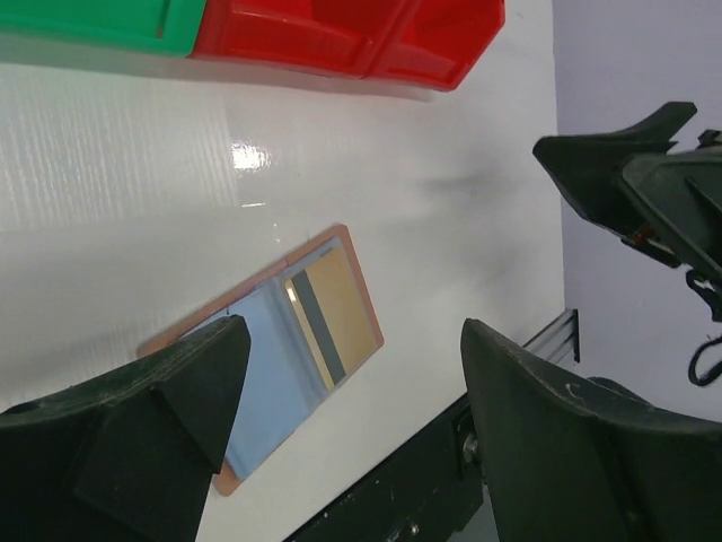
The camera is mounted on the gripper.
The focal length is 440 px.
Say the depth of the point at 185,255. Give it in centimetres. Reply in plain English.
The distance between the lens and the point at 185,255 is 23.4 centimetres.
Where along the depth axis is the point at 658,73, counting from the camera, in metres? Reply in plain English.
The range from the camera to the point at 658,73 is 0.589 metres.
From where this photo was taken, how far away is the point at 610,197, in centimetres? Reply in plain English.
From the viewpoint of this photo, the point at 610,197 is 30.7 centimetres away.
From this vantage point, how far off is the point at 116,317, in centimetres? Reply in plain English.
The camera sees the point at 116,317 at a depth of 20.9 centimetres.
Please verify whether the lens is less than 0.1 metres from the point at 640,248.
no
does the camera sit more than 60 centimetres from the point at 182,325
no
